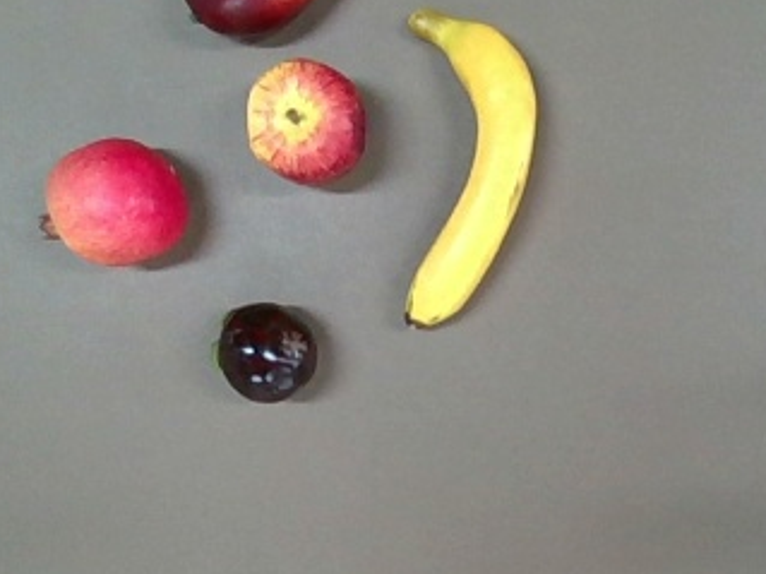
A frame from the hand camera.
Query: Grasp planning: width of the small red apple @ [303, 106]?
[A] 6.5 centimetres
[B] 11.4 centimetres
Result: [A] 6.5 centimetres
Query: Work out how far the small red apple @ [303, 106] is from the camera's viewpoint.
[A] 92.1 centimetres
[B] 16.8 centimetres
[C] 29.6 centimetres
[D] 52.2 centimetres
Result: [D] 52.2 centimetres
